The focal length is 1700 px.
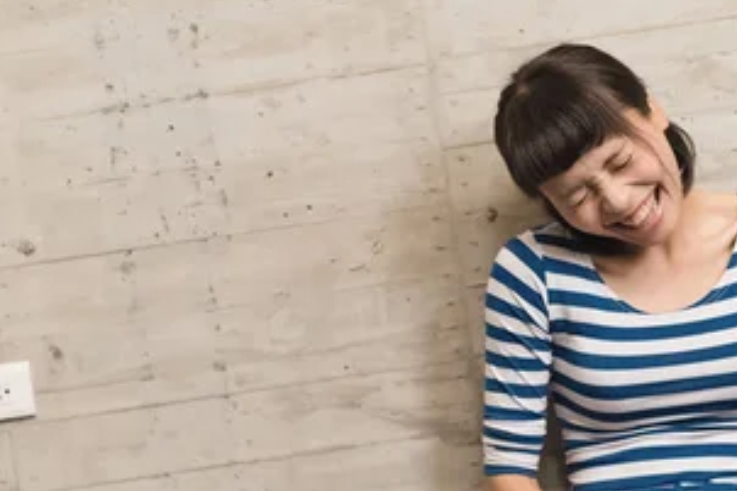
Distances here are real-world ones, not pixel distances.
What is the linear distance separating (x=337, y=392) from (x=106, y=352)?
38 centimetres

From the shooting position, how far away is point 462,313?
276 cm

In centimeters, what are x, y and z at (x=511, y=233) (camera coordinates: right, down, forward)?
(23, -2, 275)

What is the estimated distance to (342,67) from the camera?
109 inches

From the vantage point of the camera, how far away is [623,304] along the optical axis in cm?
242

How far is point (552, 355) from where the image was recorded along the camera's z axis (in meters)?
2.50

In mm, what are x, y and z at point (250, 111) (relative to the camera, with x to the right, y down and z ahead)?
(-191, -217, 2781)

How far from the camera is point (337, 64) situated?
2769mm

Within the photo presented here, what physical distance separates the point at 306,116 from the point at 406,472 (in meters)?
0.60

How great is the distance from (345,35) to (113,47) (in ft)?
1.23

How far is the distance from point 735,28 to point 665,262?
0.50m

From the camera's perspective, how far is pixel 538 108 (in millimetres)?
2297

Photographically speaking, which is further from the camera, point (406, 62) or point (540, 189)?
point (406, 62)

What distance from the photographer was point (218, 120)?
9.14 feet

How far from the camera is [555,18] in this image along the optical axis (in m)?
2.74

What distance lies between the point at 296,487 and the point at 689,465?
70 cm

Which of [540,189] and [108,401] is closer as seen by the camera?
[540,189]

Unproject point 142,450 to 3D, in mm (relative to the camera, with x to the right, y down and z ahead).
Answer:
(-369, 336, 2800)

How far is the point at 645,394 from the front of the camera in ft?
7.87

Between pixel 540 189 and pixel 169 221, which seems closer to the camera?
pixel 540 189

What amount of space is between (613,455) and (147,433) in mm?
800
